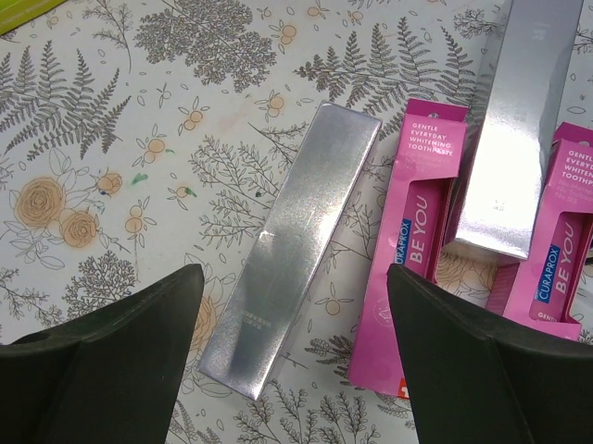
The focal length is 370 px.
Sharing only one half of the picture, right or left, which half would mostly show the pink box at pixel (433,129)?
Answer:
right
To get the pink box at pixel (433,129) out of the picture by the longest sideways route, do I slide it right or left?
Answer:
left
If a hook dragged the silver toothpaste box at pixel (515,106) horizontally until it lined up with the picture's centre, would it move left or right?
Answer:
left
